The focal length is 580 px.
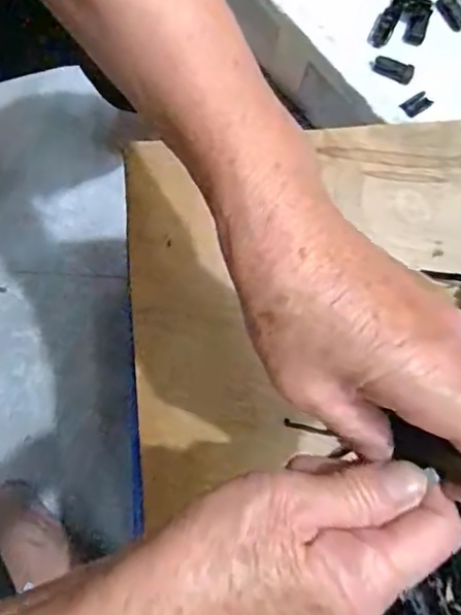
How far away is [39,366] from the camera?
670 mm

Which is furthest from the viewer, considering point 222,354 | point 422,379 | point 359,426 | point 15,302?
point 15,302

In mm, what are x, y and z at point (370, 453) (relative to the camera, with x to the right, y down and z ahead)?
(54, 56, 248)

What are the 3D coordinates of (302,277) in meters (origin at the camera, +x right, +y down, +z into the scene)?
(0.025, -0.011, 0.206)

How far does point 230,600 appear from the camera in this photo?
0.205 metres

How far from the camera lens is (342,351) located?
0.679 feet

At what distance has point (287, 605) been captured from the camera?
21.0 centimetres

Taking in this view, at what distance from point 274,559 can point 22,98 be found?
2.105 ft

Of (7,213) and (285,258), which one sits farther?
(7,213)

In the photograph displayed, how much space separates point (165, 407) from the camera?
36.4cm

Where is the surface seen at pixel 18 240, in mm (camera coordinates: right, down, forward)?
(-259, -81, 674)

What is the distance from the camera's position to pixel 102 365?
66.6cm

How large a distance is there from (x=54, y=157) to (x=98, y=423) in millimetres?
324

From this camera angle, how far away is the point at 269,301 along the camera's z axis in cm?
21.0

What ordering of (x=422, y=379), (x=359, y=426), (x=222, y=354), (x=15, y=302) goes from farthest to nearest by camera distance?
(x=15, y=302) → (x=222, y=354) → (x=359, y=426) → (x=422, y=379)

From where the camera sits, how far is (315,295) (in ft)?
0.678

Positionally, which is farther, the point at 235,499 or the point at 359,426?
the point at 359,426

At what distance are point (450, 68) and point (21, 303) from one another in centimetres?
58.3

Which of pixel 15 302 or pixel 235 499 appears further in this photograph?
pixel 15 302

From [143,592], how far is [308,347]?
0.098 m

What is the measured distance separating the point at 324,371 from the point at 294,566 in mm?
64

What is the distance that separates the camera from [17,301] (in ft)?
2.203

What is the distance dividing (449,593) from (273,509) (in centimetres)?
17.2
